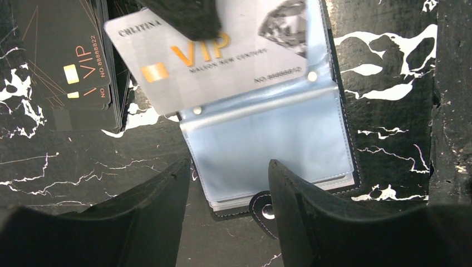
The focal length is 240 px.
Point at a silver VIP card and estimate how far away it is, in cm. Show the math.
Location: (189, 73)
Opposite edges: (129, 67), (306, 23)
Apparent span = √((306 − 129)² + (67 − 23)²) = 182 px
True span ≈ 8.4 cm
Depth = focal length × true span ÷ apparent span = 240 × 8.4 ÷ 182 = 11.1 cm
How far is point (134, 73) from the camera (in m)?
0.115
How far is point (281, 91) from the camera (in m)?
0.139
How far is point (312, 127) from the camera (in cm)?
14.1
